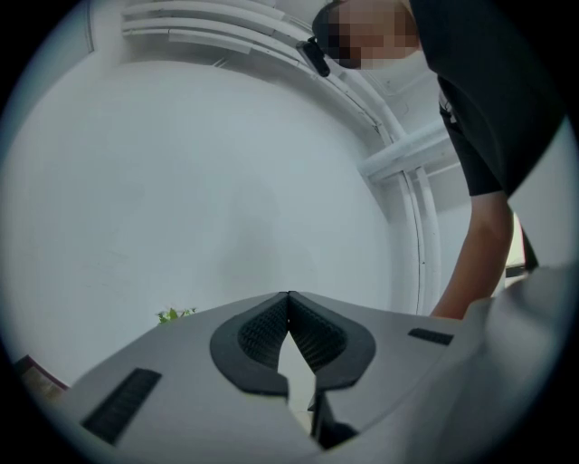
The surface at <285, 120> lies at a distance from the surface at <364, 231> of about 42.9 in.
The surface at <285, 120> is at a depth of 34.2 in.
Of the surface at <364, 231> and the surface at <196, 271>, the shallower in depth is the surface at <196, 271>.
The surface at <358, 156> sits 52.2 in from the camera.
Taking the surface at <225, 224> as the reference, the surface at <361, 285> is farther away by 15.0 in.
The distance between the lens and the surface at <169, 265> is 16.5 in.
